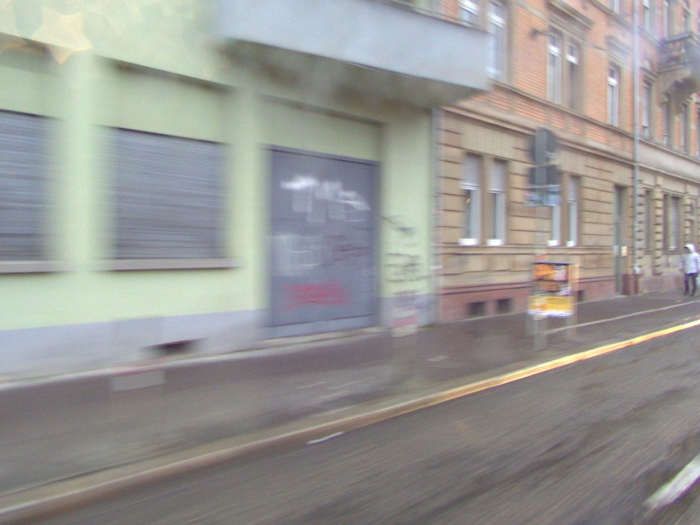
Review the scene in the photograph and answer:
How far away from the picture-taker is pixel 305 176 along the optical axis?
8.40 m

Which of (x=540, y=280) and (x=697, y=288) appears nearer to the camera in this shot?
(x=540, y=280)

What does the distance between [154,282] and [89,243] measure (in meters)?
0.90

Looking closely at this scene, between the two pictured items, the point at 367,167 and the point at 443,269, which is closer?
the point at 367,167

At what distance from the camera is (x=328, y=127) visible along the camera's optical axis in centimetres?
870

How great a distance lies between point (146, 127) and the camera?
21.5ft

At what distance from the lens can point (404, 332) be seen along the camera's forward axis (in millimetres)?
9306

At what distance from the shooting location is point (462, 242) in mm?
11125

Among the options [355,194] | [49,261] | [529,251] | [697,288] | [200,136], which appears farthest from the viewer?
[697,288]

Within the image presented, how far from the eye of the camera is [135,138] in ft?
21.4

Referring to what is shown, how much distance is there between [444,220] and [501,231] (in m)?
2.59

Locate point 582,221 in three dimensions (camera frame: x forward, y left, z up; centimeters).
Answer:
(1535, -639, 110)

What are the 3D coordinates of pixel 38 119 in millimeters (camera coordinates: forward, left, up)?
(5709, 3484, 1533)

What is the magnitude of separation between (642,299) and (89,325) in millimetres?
15169

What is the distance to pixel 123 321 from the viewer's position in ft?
20.5

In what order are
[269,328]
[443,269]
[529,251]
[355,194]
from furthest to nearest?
[529,251] → [443,269] → [355,194] → [269,328]

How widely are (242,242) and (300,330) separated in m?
1.79

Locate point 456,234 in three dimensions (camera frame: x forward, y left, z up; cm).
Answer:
(1098, -212, 56)

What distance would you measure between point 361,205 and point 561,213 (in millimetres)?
7119

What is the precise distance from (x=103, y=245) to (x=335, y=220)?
3902mm

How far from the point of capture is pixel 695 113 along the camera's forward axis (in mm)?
22084

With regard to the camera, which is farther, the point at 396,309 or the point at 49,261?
the point at 396,309

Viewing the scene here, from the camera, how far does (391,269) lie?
962cm
